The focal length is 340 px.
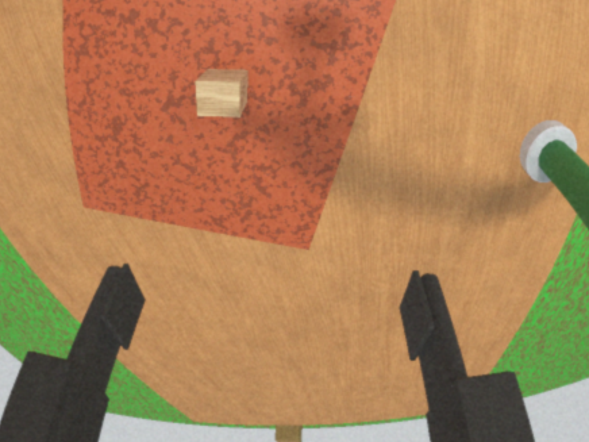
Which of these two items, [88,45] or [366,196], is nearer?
[88,45]

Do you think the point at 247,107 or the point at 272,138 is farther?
the point at 272,138

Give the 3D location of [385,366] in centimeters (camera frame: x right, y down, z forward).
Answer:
(22.9, 36.5, 77.3)

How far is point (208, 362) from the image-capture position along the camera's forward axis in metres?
0.789

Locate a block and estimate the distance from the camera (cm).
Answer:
(222, 92), 31.3 cm

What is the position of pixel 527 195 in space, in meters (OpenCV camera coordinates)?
(0.351, -0.044, 0.427)

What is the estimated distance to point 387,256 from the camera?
1.702ft

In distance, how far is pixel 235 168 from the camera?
42.5 centimetres

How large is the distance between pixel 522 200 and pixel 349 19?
0.362m

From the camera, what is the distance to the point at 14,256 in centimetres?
192.3

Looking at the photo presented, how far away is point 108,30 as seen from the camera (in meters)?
0.305

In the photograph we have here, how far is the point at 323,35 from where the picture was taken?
316 mm

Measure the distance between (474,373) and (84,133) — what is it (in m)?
1.083

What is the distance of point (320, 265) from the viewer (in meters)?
0.538

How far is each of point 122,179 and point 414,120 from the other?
0.396 meters

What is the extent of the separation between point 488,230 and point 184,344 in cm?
68.1

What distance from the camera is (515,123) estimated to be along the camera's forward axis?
0.359 meters
